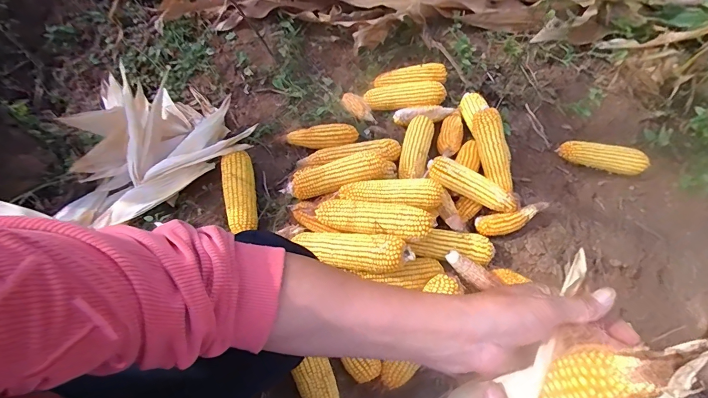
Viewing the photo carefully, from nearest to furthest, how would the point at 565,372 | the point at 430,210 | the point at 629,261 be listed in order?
the point at 565,372
the point at 430,210
the point at 629,261

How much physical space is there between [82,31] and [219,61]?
1.395 feet

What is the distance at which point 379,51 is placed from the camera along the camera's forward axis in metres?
1.007

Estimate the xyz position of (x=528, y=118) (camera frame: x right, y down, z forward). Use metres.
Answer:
(0.456, -0.210, 0.994)

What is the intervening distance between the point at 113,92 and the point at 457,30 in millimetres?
944

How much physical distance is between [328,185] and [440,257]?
10.09 inches

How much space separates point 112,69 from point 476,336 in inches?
46.00

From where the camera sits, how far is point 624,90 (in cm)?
101.6

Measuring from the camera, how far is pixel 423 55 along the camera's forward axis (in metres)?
1.026

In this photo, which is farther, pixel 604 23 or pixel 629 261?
pixel 604 23

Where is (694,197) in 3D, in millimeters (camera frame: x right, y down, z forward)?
(852, -4, 949)

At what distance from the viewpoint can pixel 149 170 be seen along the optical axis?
2.592 feet

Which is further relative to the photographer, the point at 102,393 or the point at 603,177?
the point at 603,177

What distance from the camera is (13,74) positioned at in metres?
1.056

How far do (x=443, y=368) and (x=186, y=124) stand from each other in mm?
837

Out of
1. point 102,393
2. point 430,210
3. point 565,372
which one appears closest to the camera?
point 565,372

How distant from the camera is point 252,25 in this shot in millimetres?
1018

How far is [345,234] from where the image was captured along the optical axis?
0.671 m

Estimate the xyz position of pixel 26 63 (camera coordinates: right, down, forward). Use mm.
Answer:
(-930, -385, 1077)

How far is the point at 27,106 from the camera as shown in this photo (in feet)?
3.382

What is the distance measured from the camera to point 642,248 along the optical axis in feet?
2.858

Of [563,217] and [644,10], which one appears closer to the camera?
[563,217]

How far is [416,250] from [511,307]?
1.427 feet
